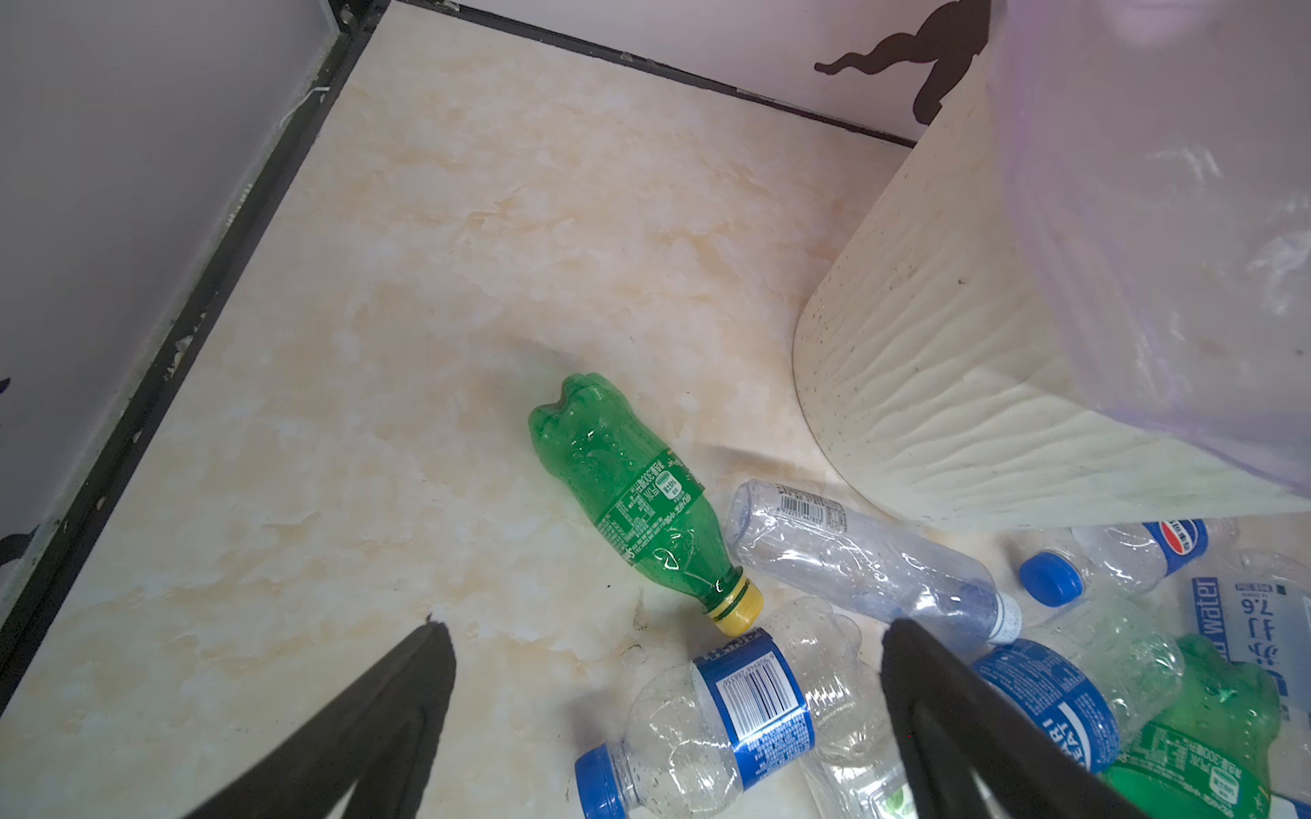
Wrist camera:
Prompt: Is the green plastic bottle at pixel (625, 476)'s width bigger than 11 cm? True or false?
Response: False

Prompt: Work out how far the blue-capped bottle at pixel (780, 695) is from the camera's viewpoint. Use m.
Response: Estimated at 0.224 m.

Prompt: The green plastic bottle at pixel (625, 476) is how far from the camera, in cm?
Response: I'd say 24.9 cm.

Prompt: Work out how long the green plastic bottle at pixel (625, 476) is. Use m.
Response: It comes to about 0.158 m.

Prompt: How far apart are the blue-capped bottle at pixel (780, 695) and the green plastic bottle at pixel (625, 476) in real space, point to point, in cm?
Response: Best guess: 12.6 cm.

